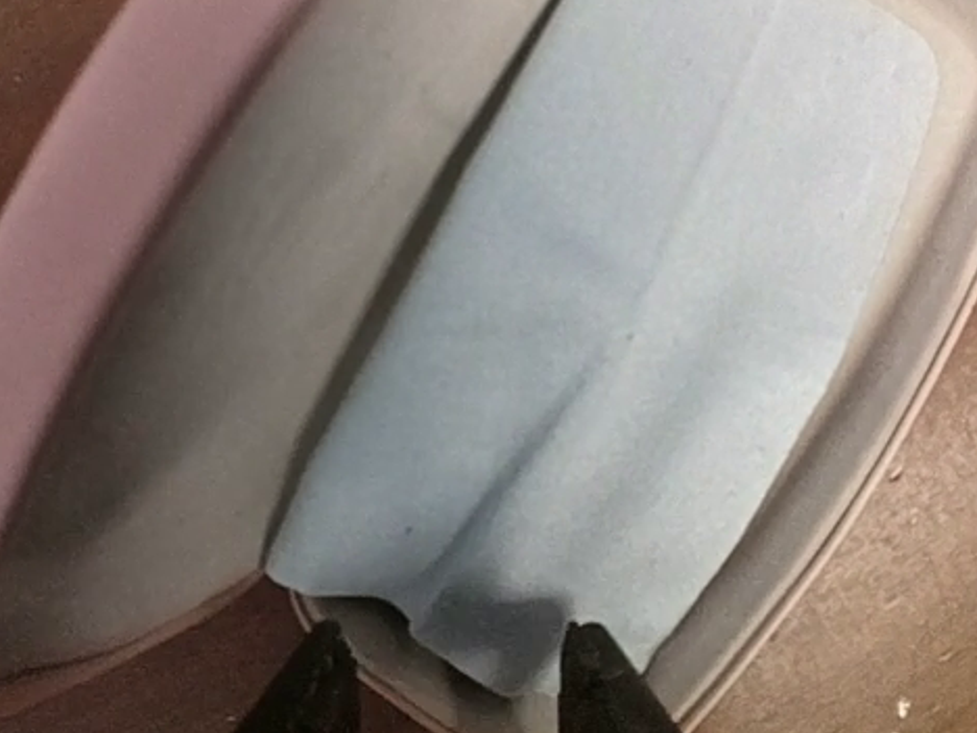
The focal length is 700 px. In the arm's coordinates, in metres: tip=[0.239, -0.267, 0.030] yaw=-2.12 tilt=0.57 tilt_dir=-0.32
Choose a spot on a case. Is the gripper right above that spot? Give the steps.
Case: pixel (109, 308)
Spot straight below the gripper: (463, 642)
Offset right in the image ≈ -0.013 m
Offset up in the image ≈ 0.045 m
Image right, in the arm's axes = (cos(yaw), sin(yaw)) = (cos(-2.12), sin(-2.12)) = (-0.522, -0.853)
Image up, in the arm's axes = (-sin(yaw), cos(yaw)) = (0.853, -0.522)
Move = offset right · image right + offset up · image up = -0.013 · (-0.522, -0.853) + 0.045 · (0.853, -0.522) = (0.045, -0.012) m
Goal = tip + move = (0.239, -0.267) + (0.045, -0.012) = (0.284, -0.279) m
Length of the move = √(0.045² + (-0.012)²) = 0.047 m
Lined up (within 0.02 m)? 0.047 ≥ 0.02, so no
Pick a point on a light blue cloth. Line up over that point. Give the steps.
Light blue cloth: pixel (591, 381)
Spot straight below the gripper: (463, 642)
Offset right in the image ≈ 0.019 m
Offset up in the image ≈ 0.041 m
Image right, in the arm's axes = (cos(yaw), sin(yaw)) = (cos(-2.12), sin(-2.12)) = (-0.522, -0.853)
Image up, in the arm's axes = (-sin(yaw), cos(yaw)) = (0.853, -0.522)
Move = offset right · image right + offset up · image up = 0.019 · (-0.522, -0.853) + 0.041 · (0.853, -0.522) = (0.025, -0.038) m
Goal = tip + move = (0.239, -0.267) + (0.025, -0.038) = (0.264, -0.305) m
Length of the move = √(0.025² + (-0.038)²) = 0.045 m
Already lined up (within 0.02 m)? 0.045 ≥ 0.02, so no
